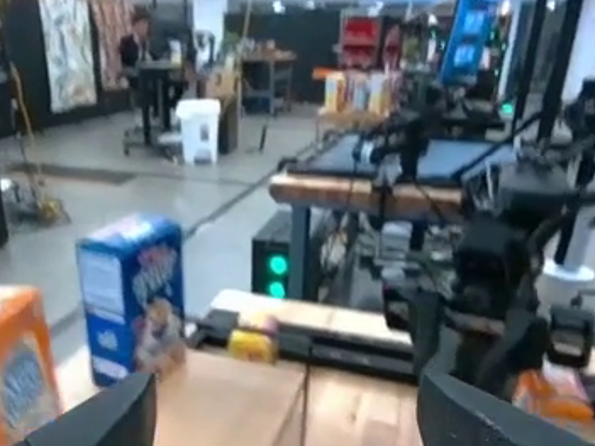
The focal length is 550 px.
The approach-axis offset between the TCP and the small blue cardboard cereal box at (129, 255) is 266 millimetres.
The left-right offset of the small blue cardboard cereal box with respect to the end effector is 89 millimetres to the left.
